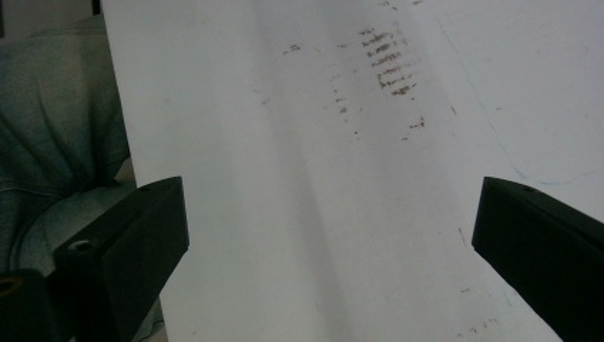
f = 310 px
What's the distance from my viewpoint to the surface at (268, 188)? Roughly 25 centimeters
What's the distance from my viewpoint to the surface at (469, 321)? Roughly 23 centimeters
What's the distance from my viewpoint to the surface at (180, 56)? Roughly 28 centimeters
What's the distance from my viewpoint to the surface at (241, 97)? Roughly 27 centimeters
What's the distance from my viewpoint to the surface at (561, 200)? Roughly 25 centimeters
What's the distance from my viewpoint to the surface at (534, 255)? Roughly 8 centimeters
